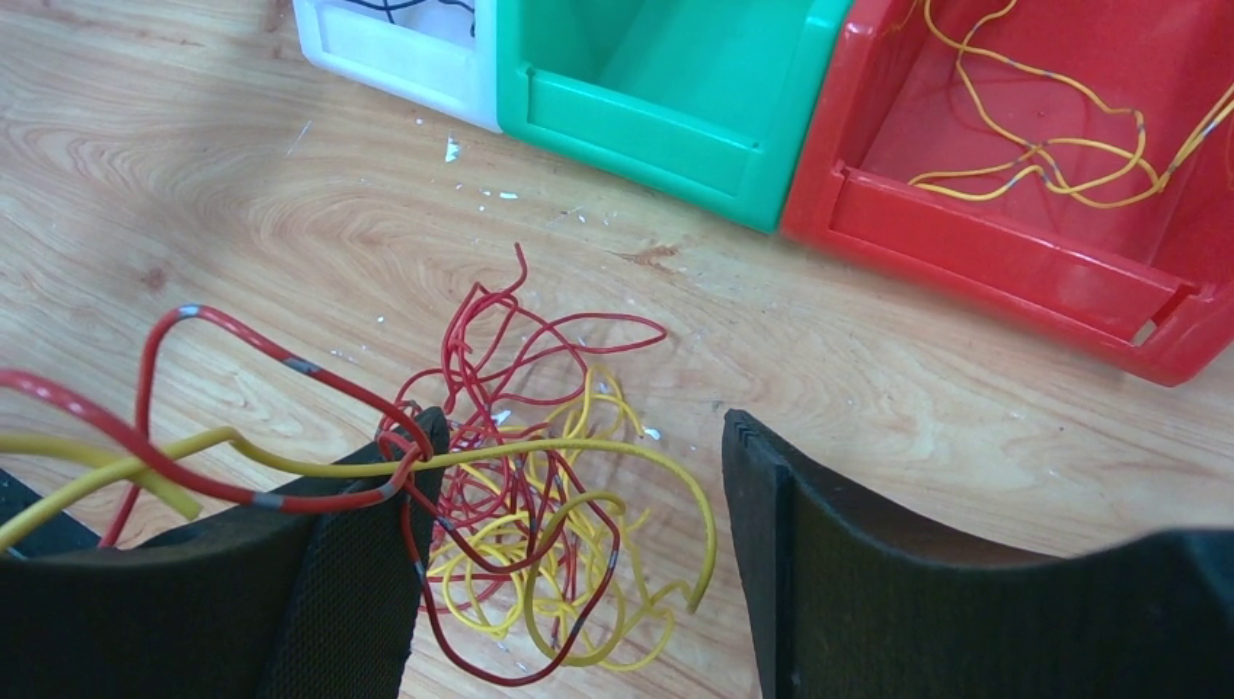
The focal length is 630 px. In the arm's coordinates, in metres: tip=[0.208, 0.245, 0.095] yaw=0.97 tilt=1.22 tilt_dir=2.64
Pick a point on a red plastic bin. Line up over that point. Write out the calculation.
Red plastic bin: pixel (1112, 277)
Where the gripper would land: (655, 475)
Error right in the picture ≈ 0.136 m
Error up in the picture ≈ 0.042 m
Picture right, in the arm's axes = (cos(yaw), sin(yaw)) = (cos(0.97), sin(0.97)) = (0.565, 0.825)
Picture up, in the arm's axes = (-sin(yaw), cos(yaw)) = (-0.825, 0.565)
Move = error right × picture right + error up × picture up = 0.136 × (0.565, 0.825) + 0.042 × (-0.825, 0.565) = (0.042, 0.136) m
New position = tip + move = (0.208, 0.245) + (0.042, 0.136) = (0.250, 0.381) m
Length of the move = √(0.042² + 0.136²) = 0.142 m
Already lined up (within 0.02 m)? 0.142 ≥ 0.02, so no
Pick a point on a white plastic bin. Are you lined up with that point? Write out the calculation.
White plastic bin: pixel (418, 57)
Where the gripper would land: (655, 475)
Error right in the picture ≈ -0.087 m
Error up in the picture ≈ 0.168 m
Picture right, in the arm's axes = (cos(yaw), sin(yaw)) = (cos(0.97), sin(0.97)) = (0.565, 0.825)
Picture up, in the arm's axes = (-sin(yaw), cos(yaw)) = (-0.825, 0.565)
Move = error right × picture right + error up × picture up = -0.087 × (0.565, 0.825) + 0.168 × (-0.825, 0.565) = (-0.188, 0.023) m
New position = tip + move = (0.208, 0.245) + (-0.188, 0.023) = (0.020, 0.268) m
Length of the move = √((-0.188)² + 0.023²) = 0.189 m
Lined up (within 0.02 m)? 0.189 ≥ 0.02, so no
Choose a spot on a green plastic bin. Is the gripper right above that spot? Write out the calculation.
Green plastic bin: pixel (661, 88)
Where the gripper would land: (655, 475)
Error right in the picture ≈ 0.008 m
Error up in the picture ≈ 0.163 m
Picture right, in the arm's axes = (cos(yaw), sin(yaw)) = (cos(0.97), sin(0.97)) = (0.565, 0.825)
Picture up, in the arm's axes = (-sin(yaw), cos(yaw)) = (-0.825, 0.565)
Move = error right × picture right + error up × picture up = 0.008 × (0.565, 0.825) + 0.163 × (-0.825, 0.565) = (-0.130, 0.099) m
New position = tip + move = (0.208, 0.245) + (-0.130, 0.099) = (0.078, 0.344) m
Length of the move = √((-0.130)² + 0.099²) = 0.163 m
Lined up (within 0.02 m)? 0.163 ≥ 0.02, so no
